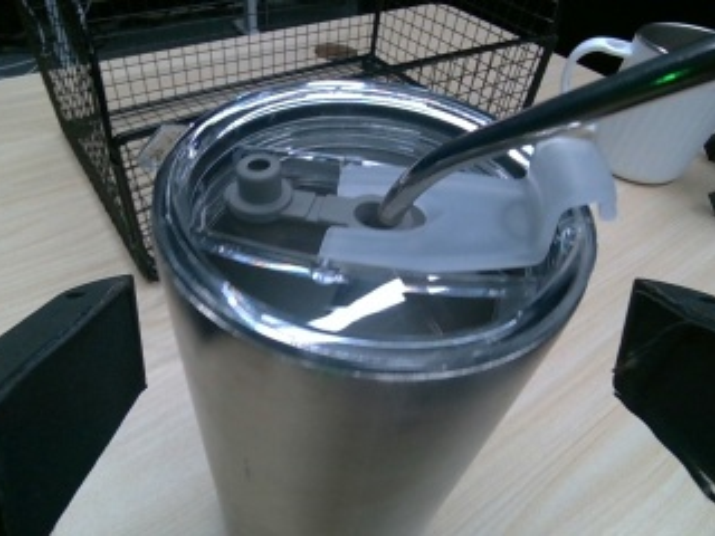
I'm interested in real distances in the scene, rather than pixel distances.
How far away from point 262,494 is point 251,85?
1.407 feet

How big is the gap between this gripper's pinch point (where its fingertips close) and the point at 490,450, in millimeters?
157

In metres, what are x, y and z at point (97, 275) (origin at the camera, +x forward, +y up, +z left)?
(0.283, -0.005, 0.156)

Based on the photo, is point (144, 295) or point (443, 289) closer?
point (443, 289)

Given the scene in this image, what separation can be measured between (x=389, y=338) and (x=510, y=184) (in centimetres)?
5.2

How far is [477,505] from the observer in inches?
8.54

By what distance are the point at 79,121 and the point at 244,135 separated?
222mm

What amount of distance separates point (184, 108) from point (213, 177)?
0.363 metres

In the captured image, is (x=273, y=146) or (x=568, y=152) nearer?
(x=568, y=152)

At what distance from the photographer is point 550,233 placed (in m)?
0.091

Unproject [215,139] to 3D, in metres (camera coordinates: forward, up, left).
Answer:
(0.108, 0.029, 0.032)

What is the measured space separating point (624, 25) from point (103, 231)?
102.3 cm

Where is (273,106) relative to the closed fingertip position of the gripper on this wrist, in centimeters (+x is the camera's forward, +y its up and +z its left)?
(0.5, 4.8, 2.5)

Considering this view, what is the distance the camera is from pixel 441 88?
1.674ft

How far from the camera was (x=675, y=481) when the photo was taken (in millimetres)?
234

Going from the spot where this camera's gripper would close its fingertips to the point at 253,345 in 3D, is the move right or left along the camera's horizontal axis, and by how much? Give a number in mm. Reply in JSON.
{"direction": "left", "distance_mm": 20}

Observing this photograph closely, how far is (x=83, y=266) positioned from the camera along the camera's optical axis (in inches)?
11.26

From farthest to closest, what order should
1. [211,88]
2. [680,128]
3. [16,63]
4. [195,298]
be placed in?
[16,63] > [211,88] > [680,128] > [195,298]

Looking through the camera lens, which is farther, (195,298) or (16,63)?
(16,63)

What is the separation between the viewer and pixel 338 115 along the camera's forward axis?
0.125 metres

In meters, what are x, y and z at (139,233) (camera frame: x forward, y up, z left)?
(0.250, 0.018, 0.115)

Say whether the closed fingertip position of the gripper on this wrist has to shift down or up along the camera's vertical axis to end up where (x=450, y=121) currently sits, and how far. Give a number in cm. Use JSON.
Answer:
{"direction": "up", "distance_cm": 4.5}

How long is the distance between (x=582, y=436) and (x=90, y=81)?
288 mm

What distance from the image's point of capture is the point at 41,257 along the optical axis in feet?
0.943

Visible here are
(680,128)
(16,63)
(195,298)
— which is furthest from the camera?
(16,63)

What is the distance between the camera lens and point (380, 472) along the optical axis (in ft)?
0.303

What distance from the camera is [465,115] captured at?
0.413 ft
